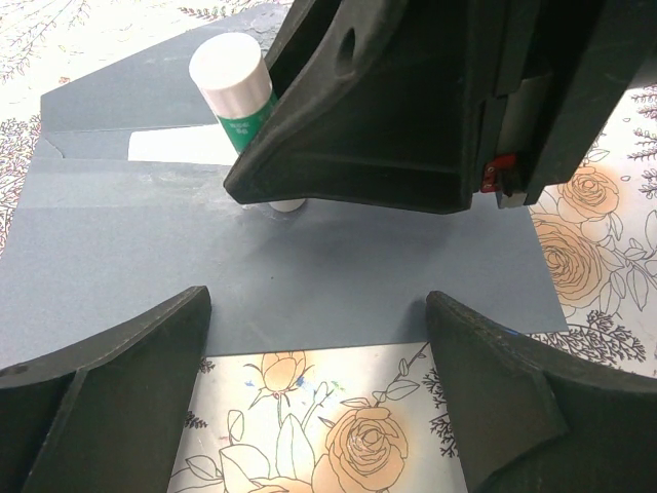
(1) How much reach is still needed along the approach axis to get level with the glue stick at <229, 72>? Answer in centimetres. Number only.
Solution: 2.1
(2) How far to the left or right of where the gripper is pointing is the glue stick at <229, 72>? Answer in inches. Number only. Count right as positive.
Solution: -0.9
